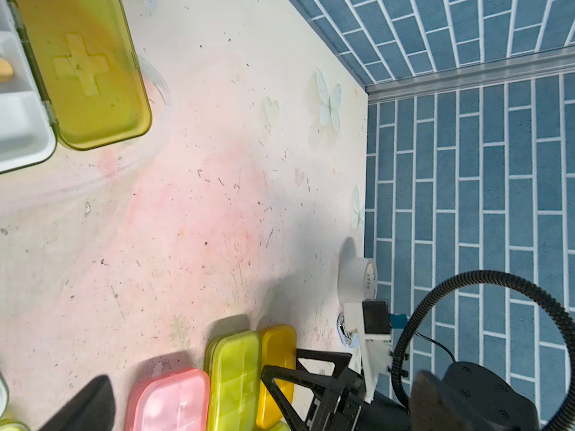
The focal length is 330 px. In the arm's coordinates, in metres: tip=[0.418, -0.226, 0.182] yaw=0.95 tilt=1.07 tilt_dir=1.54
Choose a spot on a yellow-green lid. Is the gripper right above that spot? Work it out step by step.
Yellow-green lid: pixel (79, 43)
Where the gripper would land: (14, 294)
Offset right in the picture ≈ 0.030 m
Offset up in the picture ≈ 0.148 m
Picture right, in the arm's axes = (cos(yaw), sin(yaw)) = (cos(0.95), sin(0.95)) = (0.582, 0.813)
Picture up, in the arm's axes = (-sin(yaw), cos(yaw)) = (-0.813, 0.582)
Move = offset right × picture right + offset up × picture up = 0.030 × (0.582, 0.813) + 0.148 × (-0.813, 0.582) = (-0.103, 0.111) m
Goal = tip + move = (0.418, -0.226) + (-0.103, 0.111) = (0.315, -0.115) m
Distance to move = √((-0.103)² + 0.111²) = 0.151 m
Lined up (within 0.02 m)? 0.151 ≥ 0.02, so no
